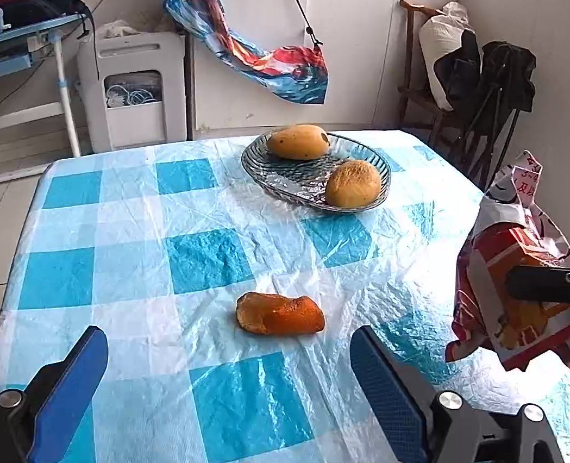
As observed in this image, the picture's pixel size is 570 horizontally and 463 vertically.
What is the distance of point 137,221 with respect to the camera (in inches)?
9.89

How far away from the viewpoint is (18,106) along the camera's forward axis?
92.2 cm

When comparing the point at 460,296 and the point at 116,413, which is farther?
the point at 460,296

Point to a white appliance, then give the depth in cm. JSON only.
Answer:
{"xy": [134, 87], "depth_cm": 97.9}

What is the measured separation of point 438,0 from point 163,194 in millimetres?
1543

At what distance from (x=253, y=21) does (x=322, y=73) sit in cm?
31.2

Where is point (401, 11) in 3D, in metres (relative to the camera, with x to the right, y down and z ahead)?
(0.528, -0.902, 1.121)

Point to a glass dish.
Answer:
(300, 182)

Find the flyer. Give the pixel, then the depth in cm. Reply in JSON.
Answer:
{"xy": [507, 262], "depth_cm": 14.7}

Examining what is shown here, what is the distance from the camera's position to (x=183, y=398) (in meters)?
0.152

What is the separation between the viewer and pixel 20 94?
2.974 ft

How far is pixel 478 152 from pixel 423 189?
1075 mm

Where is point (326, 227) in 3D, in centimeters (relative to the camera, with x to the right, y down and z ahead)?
(3.5, -0.3, 27.8)

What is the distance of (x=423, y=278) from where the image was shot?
0.247 m

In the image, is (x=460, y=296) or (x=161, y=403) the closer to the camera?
(x=161, y=403)

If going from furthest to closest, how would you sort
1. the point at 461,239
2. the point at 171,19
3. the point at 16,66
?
1. the point at 171,19
2. the point at 16,66
3. the point at 461,239

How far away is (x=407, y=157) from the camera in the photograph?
15.93 inches

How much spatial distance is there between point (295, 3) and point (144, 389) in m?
1.207

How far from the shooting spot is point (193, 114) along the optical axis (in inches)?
44.35

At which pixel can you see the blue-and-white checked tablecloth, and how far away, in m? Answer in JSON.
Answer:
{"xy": [174, 267], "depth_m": 0.221}

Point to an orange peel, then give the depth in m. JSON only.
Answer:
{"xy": [279, 314], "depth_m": 0.183}

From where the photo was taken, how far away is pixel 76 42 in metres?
0.846
